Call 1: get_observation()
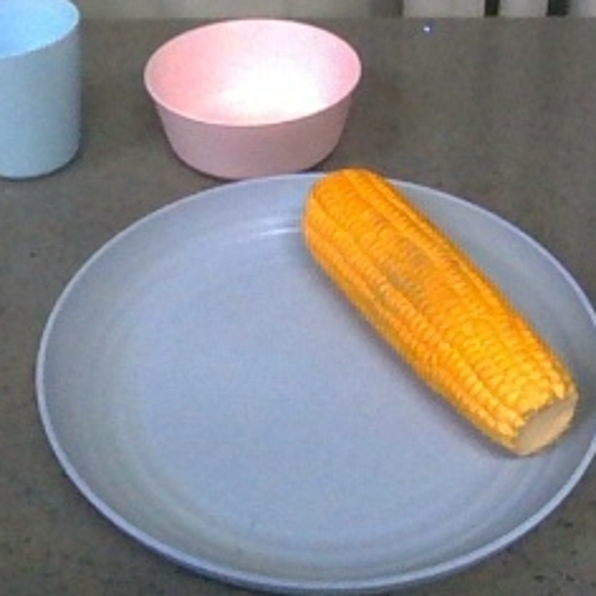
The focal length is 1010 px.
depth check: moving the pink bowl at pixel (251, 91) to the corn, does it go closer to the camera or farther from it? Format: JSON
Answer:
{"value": "closer"}
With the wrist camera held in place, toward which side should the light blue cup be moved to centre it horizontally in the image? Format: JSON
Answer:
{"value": "right"}
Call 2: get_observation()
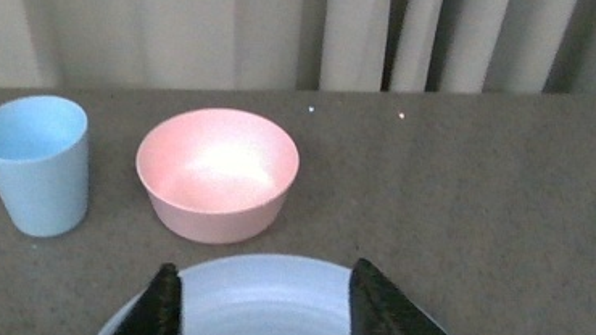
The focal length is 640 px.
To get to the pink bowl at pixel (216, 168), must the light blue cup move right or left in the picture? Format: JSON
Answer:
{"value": "right"}
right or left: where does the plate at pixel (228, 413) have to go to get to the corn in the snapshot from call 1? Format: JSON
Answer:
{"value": "right"}
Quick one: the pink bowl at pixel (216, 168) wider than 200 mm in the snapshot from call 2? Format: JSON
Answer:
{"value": false}
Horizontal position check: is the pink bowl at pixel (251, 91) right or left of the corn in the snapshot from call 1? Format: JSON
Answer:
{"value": "left"}
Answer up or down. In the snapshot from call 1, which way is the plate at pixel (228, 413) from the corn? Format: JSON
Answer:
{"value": "down"}
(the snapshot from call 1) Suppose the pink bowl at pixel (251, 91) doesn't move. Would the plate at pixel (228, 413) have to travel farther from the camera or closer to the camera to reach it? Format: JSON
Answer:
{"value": "farther"}
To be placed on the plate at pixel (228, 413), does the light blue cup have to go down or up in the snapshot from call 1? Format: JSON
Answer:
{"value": "down"}
